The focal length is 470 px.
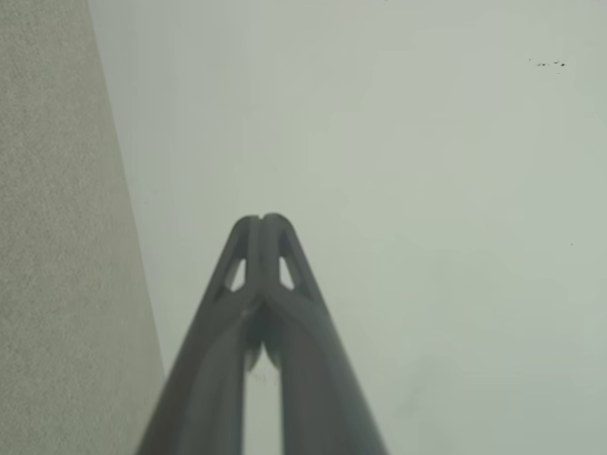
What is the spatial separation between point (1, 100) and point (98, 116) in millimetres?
138

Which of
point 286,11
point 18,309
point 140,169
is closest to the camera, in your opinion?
point 18,309

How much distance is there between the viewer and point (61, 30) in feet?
0.939

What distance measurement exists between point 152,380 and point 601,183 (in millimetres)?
673

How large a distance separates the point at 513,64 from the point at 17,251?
1.936 ft

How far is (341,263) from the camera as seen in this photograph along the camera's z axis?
78.0 cm

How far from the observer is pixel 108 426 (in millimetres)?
373

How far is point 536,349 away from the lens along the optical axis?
895mm

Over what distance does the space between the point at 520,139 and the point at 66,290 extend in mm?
599

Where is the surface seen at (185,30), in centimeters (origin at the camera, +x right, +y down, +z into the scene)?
(-14.2, -23.6, 53.4)

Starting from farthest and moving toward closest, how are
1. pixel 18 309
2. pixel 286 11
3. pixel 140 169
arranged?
pixel 140 169, pixel 286 11, pixel 18 309

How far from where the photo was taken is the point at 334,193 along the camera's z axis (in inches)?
27.26

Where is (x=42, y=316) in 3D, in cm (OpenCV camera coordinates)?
(-15.2, 5.2, 26.3)

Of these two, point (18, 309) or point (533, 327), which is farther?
point (533, 327)

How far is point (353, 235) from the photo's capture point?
0.746 meters

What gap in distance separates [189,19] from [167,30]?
0.030 m

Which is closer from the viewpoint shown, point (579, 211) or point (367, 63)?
point (367, 63)

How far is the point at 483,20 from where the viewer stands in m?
0.555

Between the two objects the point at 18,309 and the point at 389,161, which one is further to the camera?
the point at 389,161

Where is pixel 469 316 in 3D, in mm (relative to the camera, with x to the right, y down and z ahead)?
(297, 160, 871)

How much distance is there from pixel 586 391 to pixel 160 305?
80.8 cm

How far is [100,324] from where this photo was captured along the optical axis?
352mm

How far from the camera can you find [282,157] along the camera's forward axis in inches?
25.57
